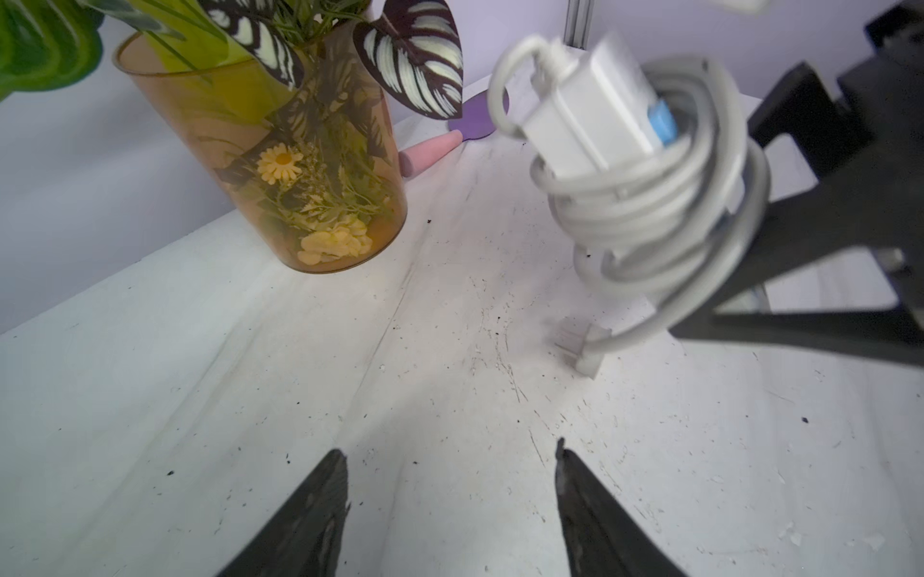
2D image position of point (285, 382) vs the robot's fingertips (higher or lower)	higher
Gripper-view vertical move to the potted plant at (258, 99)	up
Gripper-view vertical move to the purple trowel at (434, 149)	up
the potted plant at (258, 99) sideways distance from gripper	11.5 centimeters left
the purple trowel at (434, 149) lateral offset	2.2 centimeters left
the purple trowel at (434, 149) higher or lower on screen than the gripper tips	higher
